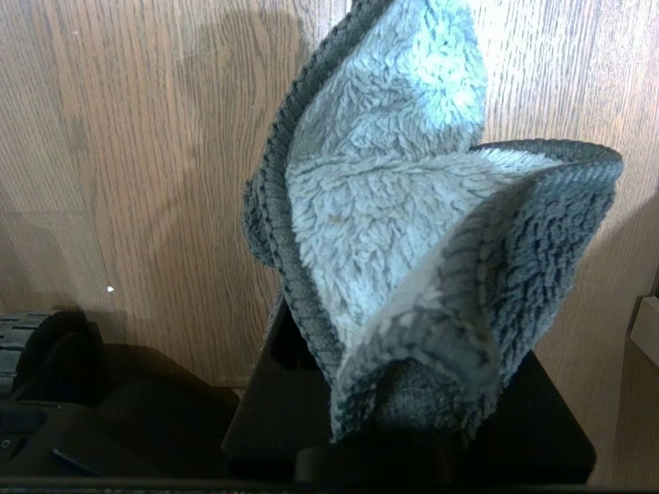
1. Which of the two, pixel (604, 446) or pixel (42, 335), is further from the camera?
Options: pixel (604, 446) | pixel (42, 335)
pixel (604, 446)
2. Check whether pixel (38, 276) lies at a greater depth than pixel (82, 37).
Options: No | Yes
Yes
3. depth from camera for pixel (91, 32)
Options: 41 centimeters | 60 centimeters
41 centimeters
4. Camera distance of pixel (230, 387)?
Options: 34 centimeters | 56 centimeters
56 centimeters
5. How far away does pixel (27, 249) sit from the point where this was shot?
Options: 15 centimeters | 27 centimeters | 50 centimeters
50 centimeters
